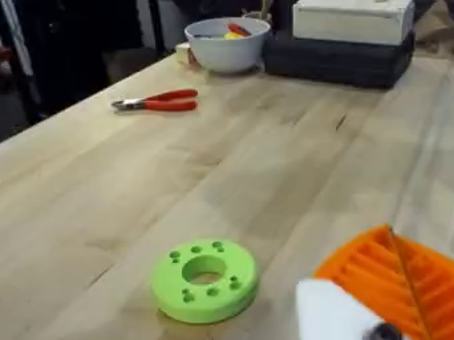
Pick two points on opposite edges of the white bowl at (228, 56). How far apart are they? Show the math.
Actual span ≈ 12.4 cm
Opposite edges: (190, 45), (262, 45)
Apparent span = 262 − 190 = 72 px
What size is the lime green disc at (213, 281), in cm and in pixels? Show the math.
Actual span ≈ 8.5 cm
Opposite edges: (153, 281), (256, 281)
Apparent span = 256 − 153 = 103 px
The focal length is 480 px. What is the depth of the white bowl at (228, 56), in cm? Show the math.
Depth = focal length × actual span ÷ apparent span = 480 × 12.4 ÷ 72 = 82.7 cm
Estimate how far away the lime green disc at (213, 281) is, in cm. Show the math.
Depth = focal length × actual span ÷ apparent span = 480 × 8.5 ÷ 103 = 39.6 cm
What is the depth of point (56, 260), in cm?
45.7
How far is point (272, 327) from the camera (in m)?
0.379
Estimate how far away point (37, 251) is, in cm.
47.0
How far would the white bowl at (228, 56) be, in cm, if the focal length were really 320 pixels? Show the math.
Depth = focal length × actual span ÷ apparent span = 320 × 12.4 ÷ 72 = 55.1 cm
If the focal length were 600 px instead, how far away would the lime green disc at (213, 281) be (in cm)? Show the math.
Depth = focal length × actual span ÷ apparent span = 600 × 8.5 ÷ 103 = 49.5 cm
